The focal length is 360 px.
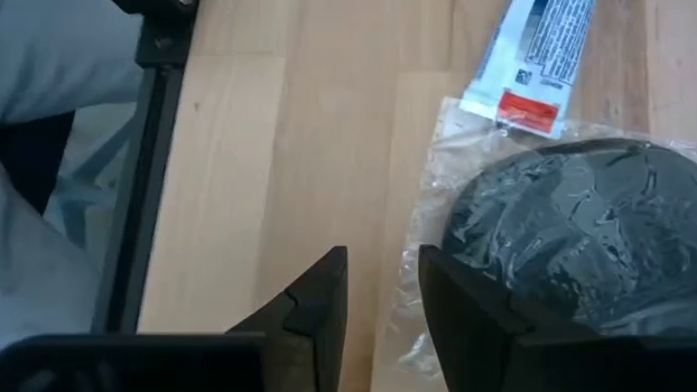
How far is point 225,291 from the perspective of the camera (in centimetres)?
13.7

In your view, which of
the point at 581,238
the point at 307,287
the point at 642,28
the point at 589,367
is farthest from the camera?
the point at 642,28

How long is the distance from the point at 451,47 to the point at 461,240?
0.252 feet

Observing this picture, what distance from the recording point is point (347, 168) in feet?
0.461

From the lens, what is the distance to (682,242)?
0.113 metres

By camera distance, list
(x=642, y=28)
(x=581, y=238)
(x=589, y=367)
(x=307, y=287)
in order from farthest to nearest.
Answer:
(x=642, y=28) > (x=581, y=238) > (x=307, y=287) > (x=589, y=367)

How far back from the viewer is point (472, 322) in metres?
0.070

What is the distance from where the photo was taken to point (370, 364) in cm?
12.7

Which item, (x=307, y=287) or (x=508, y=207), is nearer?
(x=307, y=287)

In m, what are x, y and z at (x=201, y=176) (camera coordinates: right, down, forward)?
(-0.060, -0.008, 0.147)

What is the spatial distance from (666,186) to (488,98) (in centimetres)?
6.3

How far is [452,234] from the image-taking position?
4.98 inches

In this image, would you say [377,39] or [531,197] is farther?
[377,39]

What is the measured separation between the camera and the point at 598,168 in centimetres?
12.0

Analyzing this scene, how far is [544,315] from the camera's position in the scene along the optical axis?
0.064 metres

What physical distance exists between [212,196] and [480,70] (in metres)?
0.115

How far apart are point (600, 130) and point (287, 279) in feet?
0.417

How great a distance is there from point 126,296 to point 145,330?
0.016 metres

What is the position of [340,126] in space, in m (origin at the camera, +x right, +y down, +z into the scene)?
(-0.003, -0.028, 0.144)

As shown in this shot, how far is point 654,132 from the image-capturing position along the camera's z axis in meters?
0.130

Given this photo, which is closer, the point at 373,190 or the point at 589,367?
the point at 589,367

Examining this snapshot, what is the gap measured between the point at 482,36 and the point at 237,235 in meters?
0.124

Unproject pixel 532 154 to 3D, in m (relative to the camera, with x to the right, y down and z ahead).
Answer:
(0.065, -0.015, 0.128)
